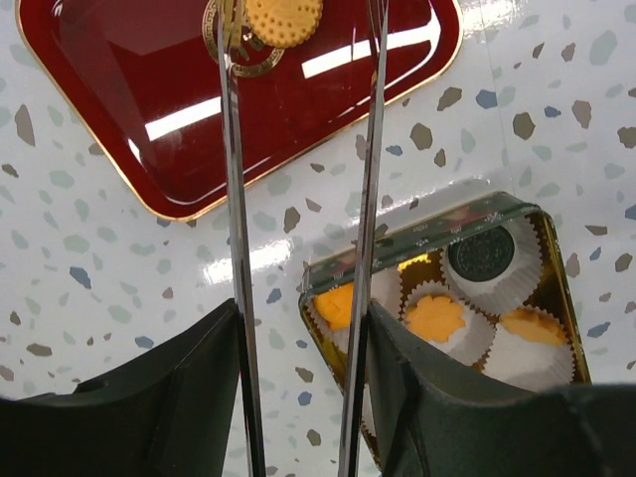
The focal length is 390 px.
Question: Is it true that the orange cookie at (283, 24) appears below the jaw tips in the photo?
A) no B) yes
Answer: A

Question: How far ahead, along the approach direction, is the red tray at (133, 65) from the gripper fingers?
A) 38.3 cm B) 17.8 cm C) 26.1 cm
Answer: B

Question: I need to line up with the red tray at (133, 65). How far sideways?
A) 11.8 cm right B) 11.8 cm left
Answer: B

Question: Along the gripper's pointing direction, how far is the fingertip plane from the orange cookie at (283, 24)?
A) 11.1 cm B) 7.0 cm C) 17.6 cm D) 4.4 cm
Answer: C

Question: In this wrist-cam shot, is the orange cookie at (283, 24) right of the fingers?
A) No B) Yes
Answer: A

